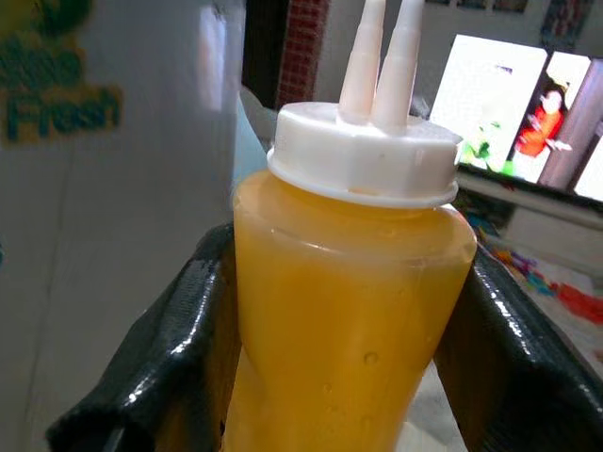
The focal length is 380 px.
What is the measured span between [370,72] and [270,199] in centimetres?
2.9

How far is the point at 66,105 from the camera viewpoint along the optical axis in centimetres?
32.0

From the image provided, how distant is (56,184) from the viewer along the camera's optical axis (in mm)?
333

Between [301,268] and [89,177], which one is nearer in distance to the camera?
[301,268]

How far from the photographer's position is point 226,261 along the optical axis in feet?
0.243

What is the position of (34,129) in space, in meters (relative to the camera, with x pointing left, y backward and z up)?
(0.212, -0.302, 0.073)

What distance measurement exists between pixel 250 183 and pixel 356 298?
0.098 ft

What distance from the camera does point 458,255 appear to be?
6.4 centimetres

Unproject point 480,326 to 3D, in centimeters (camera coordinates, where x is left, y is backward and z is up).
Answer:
(-3.2, -6.8, -1.9)

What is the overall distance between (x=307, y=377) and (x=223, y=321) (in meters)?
0.020

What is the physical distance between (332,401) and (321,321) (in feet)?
0.067

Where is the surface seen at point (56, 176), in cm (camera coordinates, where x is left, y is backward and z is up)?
(21.4, -33.1, 3.9)

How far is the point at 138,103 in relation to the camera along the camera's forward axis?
39.3 centimetres

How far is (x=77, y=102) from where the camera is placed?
0.328 m

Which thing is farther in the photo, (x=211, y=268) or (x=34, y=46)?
(x=34, y=46)

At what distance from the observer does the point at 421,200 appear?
62 mm

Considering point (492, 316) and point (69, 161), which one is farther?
point (69, 161)

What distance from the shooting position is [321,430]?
0.260 ft

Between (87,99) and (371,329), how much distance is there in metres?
0.360

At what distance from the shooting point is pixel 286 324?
6.8 cm

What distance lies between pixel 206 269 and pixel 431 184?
0.139 feet
